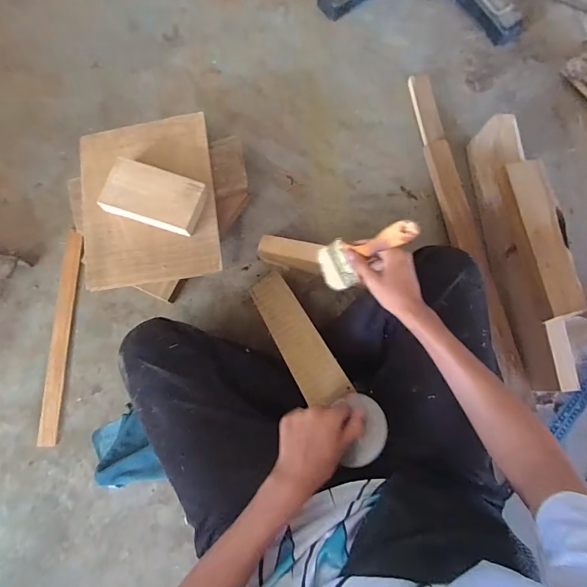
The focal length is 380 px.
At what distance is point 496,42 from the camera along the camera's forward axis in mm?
903

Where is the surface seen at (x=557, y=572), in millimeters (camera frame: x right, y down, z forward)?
(212, 225, 306)

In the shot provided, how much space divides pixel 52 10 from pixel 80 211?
0.588 m

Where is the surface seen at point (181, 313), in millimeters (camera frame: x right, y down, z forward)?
(-229, 40, 776)

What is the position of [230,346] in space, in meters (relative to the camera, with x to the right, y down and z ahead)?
(-0.110, 0.092, 0.666)

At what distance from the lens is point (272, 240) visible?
2.443 ft

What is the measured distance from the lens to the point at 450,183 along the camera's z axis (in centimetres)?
77.5

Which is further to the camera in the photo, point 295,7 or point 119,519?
point 295,7

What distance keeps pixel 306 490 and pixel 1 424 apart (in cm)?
65.7

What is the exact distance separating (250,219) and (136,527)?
0.640 m

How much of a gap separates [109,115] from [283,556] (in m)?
0.928

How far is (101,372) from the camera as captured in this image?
0.758 metres

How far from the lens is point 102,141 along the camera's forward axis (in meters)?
0.721

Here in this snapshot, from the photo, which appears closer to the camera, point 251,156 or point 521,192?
point 521,192

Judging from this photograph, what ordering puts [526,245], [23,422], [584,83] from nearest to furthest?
1. [526,245]
2. [23,422]
3. [584,83]

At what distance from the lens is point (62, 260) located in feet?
2.594

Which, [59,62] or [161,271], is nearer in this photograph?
[161,271]

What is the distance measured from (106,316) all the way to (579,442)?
961 millimetres

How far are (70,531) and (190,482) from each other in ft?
1.228

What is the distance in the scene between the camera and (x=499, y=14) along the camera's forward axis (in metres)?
0.874

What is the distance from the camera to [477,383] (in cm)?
45.0

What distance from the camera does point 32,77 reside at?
0.877 meters

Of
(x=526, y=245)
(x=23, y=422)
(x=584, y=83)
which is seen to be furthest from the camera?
(x=584, y=83)
